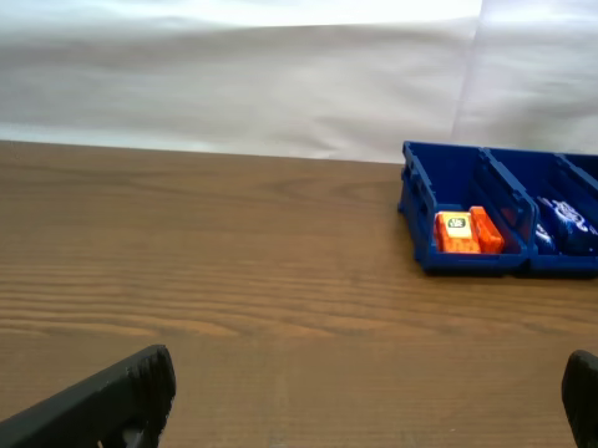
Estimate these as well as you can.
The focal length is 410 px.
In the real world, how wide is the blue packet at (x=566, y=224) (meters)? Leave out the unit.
0.036
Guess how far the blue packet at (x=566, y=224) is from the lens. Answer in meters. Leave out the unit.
0.409
